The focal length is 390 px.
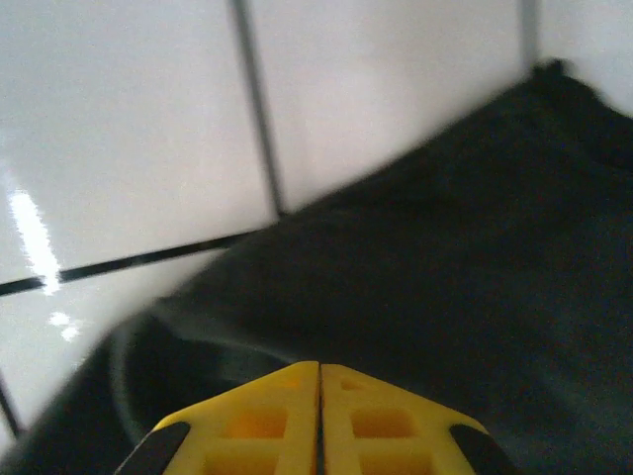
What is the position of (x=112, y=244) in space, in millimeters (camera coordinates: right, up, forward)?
(-64, -2, 124)

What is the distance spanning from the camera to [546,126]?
0.484 feet

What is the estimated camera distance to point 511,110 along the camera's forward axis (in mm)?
143

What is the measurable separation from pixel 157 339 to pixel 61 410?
0.123ft

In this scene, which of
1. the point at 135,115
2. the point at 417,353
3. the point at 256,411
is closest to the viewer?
the point at 256,411

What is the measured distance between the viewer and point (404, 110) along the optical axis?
0.135 metres

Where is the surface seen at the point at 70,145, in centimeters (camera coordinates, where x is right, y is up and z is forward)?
(-7.2, 2.8, 11.5)

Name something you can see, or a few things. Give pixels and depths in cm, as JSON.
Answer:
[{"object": "black cloth", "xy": [445, 277], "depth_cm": 14.6}]

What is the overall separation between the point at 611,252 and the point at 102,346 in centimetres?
19.7

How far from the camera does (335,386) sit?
77 millimetres

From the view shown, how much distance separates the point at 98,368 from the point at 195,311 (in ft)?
0.124

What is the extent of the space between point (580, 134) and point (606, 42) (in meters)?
0.034

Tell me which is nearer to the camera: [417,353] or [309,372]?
[309,372]

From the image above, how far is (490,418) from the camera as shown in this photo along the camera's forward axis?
161mm

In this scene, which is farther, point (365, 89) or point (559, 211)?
point (559, 211)

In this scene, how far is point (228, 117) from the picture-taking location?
12.3cm

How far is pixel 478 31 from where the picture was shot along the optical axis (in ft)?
0.441

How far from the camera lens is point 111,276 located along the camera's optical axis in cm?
12.6
